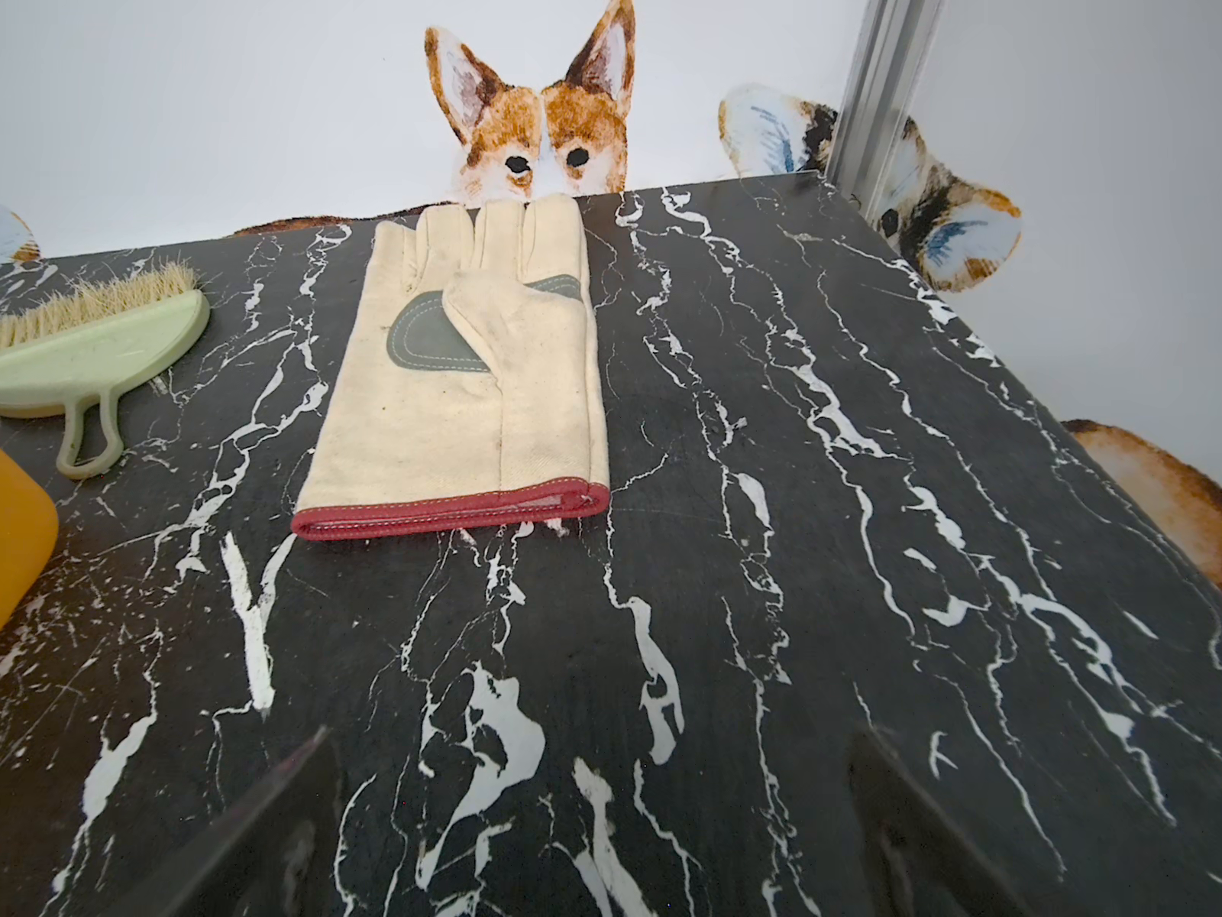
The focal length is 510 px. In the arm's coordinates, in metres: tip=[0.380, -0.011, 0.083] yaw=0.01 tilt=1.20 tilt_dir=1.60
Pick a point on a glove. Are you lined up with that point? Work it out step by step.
Glove: pixel (459, 380)
Going straight down, the gripper lands at: (613, 830)
Gap right in the image ≈ -0.074 m
Gap up in the image ≈ 0.176 m
Image right, in the arm's axes = (cos(yaw), sin(yaw)) = (cos(0.01), sin(0.01)) = (1.000, 0.010)
Image up, in the arm's axes = (-sin(yaw), cos(yaw)) = (-0.010, 1.000)
Move = gap right × image right + gap up × image up = -0.074 × (1.000, 0.010) + 0.176 × (-0.010, 1.000) = (-0.076, 0.175) m
New position = tip + move = (0.380, -0.011) + (-0.076, 0.175) = (0.304, 0.164) m
Distance to move = √((-0.076)² + 0.175²) = 0.191 m
Lined up (within 0.02 m)? 0.191 ≥ 0.02, so no
